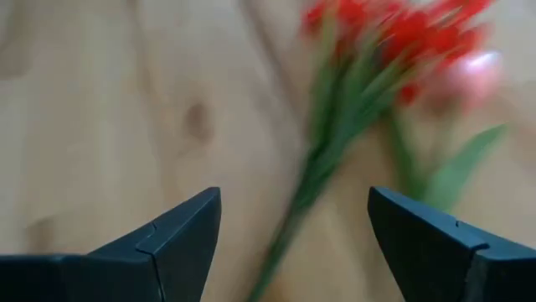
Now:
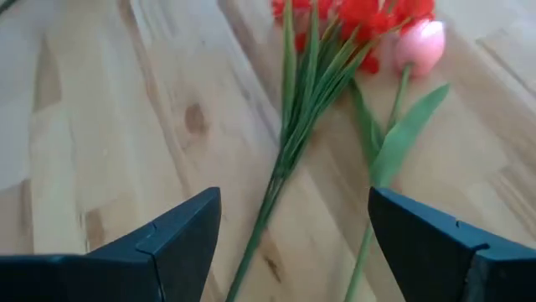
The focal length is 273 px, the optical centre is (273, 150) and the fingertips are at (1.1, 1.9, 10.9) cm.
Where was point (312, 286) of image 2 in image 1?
out of view
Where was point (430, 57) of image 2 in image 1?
[479, 90]
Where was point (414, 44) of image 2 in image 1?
[461, 75]
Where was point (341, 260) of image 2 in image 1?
out of view
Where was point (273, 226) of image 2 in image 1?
[287, 266]
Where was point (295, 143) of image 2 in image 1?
[323, 167]
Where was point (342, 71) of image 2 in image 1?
[385, 91]
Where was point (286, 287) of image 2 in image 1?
out of view
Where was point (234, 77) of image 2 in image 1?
[251, 82]
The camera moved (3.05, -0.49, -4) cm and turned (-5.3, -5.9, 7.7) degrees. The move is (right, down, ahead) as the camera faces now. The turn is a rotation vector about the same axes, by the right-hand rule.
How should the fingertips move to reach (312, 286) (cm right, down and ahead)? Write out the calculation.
Same point in image 1: out of view, so can't triangulate
Depth: about 17.4 cm
Right of the camera = (x - centre x) * depth / focal length = (312 - 273) * 17.4 / 273 = 2.5 cm
Down from the camera = (y - centre y) * depth / focal length = (286 - 150) * 17.4 / 273 = 8.7 cm
Offset = (right, down, depth) - fingertips = (2.5, 8.7, 17.4) - (1.1, 1.9, 10.9) = (1.4, 6.8, 6.5) cm
Would closing now pinch that exact spot? no
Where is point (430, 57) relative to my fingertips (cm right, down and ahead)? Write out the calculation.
Same point in image 1: (479, 90)
Lens distortion: small
Without the rotation = (479, 90) rotated by (5.3, 5.9, -7.7) degrees = (521, 23)
Shift in x = 521 - 430 = 91 px
Pixels from centre = 521 - 273 = 248 px
Depth = (focal length * move right - pixels from centre * move ahead) / shift = (273 * 3.05 - 248 * (-4)) / 91 = (832.65 - (-992)) / 91 = 1824.65 / 91 = 20.1 cm
Right of the camera = (x - centre x) * depth / focal length = (430 - 273) * 20.1 / 273 = 11.6 cm
Down from the camera = (y - centre y) * depth / focal length = (57 - 150) * 20.1 / 273 = -6.8 cm
Offset = (right, down, depth) - fingertips = (11.6, -6.8, 20.1) - (1.1, 1.9, 10.9) = (10.5, -8.7, 9.2) cm
Would closing now pinch that exact spot? no
